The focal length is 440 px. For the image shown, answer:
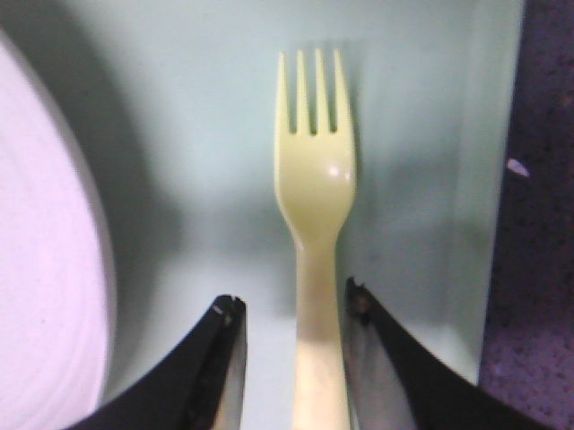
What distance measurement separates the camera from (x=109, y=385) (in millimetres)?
166

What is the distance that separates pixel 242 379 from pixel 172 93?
3.41 inches

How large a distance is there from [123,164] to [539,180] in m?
0.13

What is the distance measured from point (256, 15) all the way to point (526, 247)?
10.7cm

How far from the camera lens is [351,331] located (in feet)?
0.34

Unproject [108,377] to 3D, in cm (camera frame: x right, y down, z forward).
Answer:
(-6.5, 6.4, 16.5)

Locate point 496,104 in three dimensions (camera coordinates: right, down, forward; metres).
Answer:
(0.058, -0.028, 0.123)

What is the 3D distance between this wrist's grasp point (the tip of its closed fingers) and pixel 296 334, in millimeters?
37

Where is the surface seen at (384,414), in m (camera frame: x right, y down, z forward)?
(0.017, 0.036, 0.077)

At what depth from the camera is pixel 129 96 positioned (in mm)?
140

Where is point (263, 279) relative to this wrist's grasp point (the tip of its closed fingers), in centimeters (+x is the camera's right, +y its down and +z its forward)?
(-1.0, -0.7, 3.2)

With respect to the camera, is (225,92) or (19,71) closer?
(19,71)

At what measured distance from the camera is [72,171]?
11.9 centimetres

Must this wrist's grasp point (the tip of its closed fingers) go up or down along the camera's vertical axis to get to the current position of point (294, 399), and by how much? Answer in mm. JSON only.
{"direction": "down", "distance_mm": 27}

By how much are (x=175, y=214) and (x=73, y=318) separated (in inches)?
2.13

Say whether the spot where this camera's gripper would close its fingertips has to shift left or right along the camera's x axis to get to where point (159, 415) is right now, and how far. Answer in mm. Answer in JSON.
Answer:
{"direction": "left", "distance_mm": 21}

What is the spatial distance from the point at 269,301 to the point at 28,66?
9.9cm

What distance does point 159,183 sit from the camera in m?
0.15

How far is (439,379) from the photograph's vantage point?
0.239 ft

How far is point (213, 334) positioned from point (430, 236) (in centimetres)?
7.8

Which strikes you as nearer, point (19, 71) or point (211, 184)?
point (19, 71)

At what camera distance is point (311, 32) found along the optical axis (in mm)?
129

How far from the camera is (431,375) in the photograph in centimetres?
7.4

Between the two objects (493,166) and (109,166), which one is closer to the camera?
(493,166)

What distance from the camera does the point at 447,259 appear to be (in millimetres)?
138
